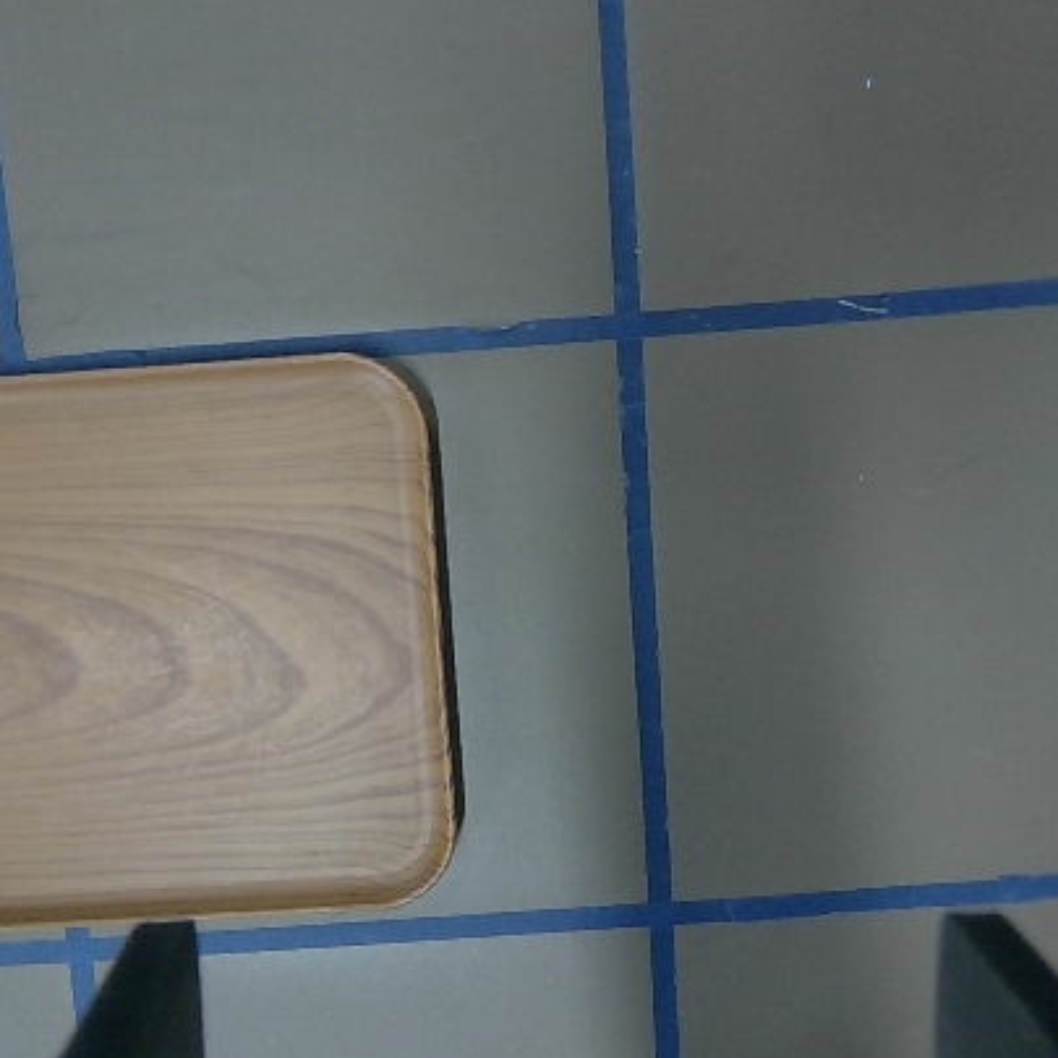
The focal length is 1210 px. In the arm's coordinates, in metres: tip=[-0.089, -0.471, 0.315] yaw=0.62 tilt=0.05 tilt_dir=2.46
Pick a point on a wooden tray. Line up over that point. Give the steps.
Wooden tray: pixel (50, 646)
Going straight down, the gripper lands at: (515, 601)
Offset right in the image: about -0.189 m
Offset up in the image: about -0.015 m
Image right, in the arm's axes = (cos(yaw), sin(yaw)) = (cos(0.62), sin(0.62)) = (0.814, 0.581)
Image up, in the arm's axes = (-sin(yaw), cos(yaw)) = (-0.581, 0.814)
Move = offset right * image right + offset up * image up = -0.189 * (0.814, 0.581) + (-0.015) * (-0.581, 0.814) = (-0.145, -0.122) m
Target = tip + move = (-0.089, -0.471) + (-0.145, -0.122) = (-0.234, -0.593) m
Length of the move = sqrt((-0.145)^2 + (-0.122)^2) = 0.189 m
Lined up already (within 0.02 m)? 0.189 >= 0.02, so no
